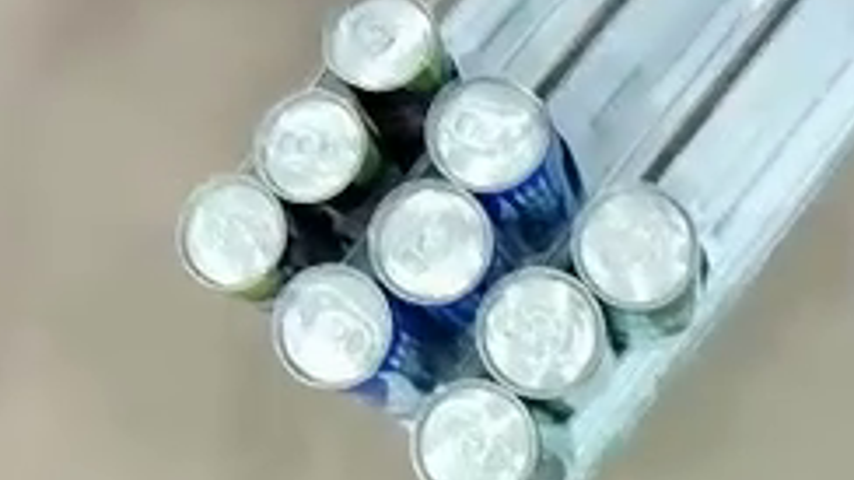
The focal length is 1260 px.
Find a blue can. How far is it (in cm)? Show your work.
Location: (495, 141)
Endpoints: (473, 194), (548, 120)
Size in pixels = √((548 − 473)² + (194 − 120)²) = 105 px
True size ≈ 4.4 cm
Depth = focal length × true size / size in pixels = 1260 × 4.4 / 105 = 52.8 cm
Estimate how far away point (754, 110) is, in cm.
65.5
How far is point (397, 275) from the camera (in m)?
0.524
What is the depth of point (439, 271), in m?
0.523
